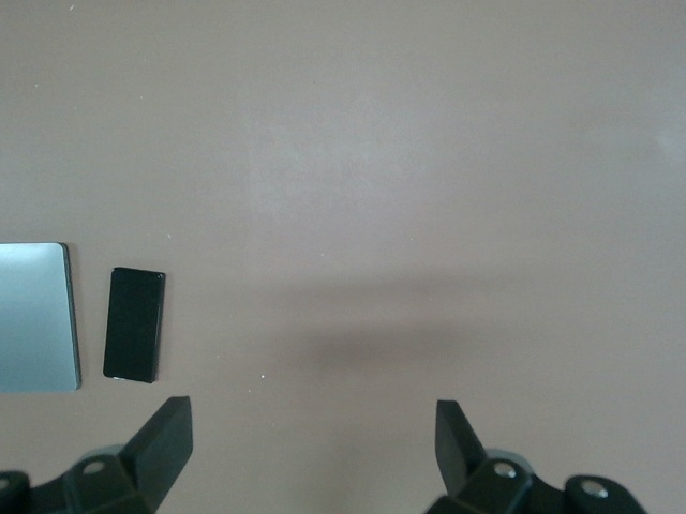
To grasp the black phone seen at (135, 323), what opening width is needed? The black phone seen at (135, 323): about 0.074 m.
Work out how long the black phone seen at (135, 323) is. 0.155 m end to end.
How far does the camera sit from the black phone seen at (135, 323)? Approximately 0.569 m.
